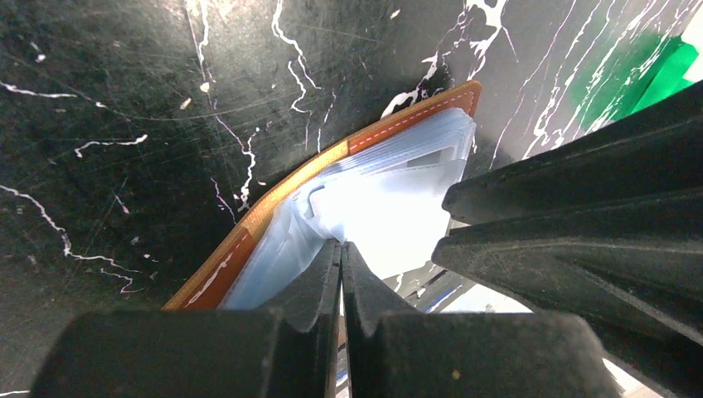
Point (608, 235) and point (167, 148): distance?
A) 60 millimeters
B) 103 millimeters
B
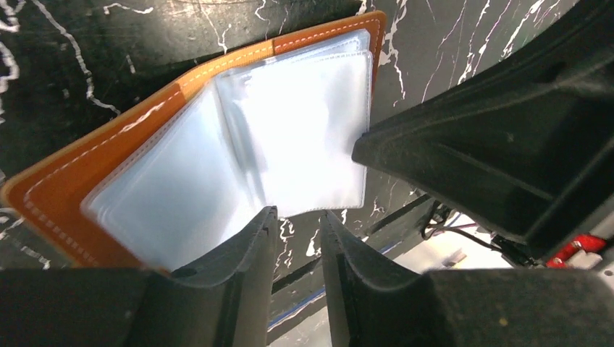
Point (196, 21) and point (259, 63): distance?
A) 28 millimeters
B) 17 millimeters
A
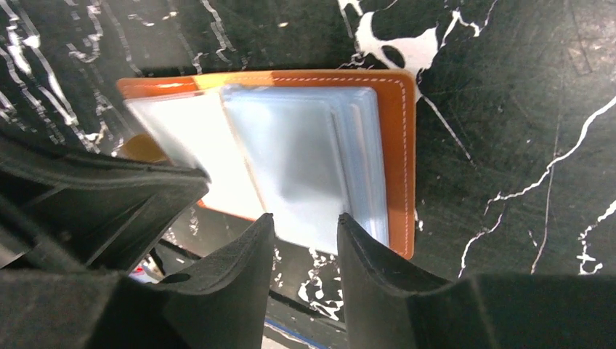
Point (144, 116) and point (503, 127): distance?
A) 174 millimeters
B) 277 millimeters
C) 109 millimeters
A
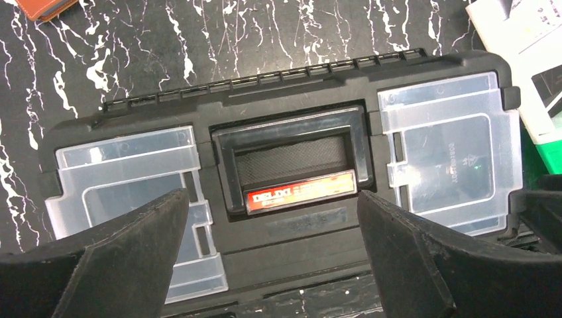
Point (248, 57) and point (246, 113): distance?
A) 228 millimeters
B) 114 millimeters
A
